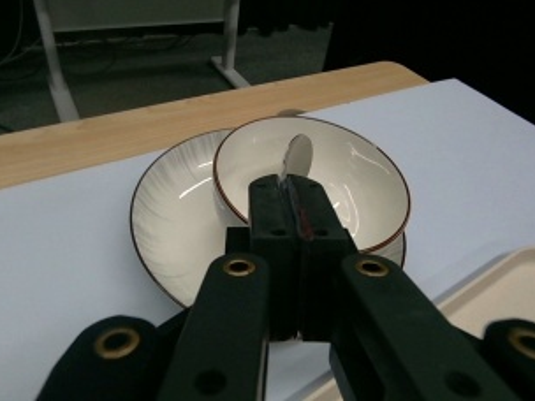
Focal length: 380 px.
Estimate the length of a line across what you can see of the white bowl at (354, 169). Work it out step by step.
Real size ≈ 11.4 cm
Opposite edges: (215, 153), (408, 202)
Size in the image = √((408 - 215)² + (202 - 153)²) = 199 px
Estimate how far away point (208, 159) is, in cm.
30.0
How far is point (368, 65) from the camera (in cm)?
56.2
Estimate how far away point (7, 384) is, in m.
0.190
